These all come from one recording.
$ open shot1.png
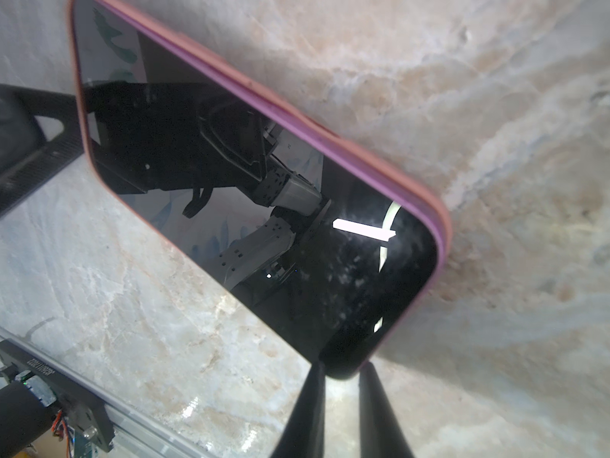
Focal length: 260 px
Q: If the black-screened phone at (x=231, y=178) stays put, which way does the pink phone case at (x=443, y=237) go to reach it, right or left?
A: Left
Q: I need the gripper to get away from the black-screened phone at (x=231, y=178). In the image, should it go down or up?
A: Down
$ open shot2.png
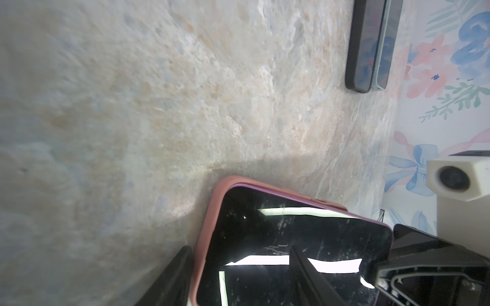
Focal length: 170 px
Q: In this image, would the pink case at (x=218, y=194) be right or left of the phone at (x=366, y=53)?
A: Left
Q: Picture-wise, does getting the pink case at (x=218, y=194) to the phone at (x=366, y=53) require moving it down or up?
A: Up
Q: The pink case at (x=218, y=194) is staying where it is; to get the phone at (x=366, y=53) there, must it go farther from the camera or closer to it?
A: Closer
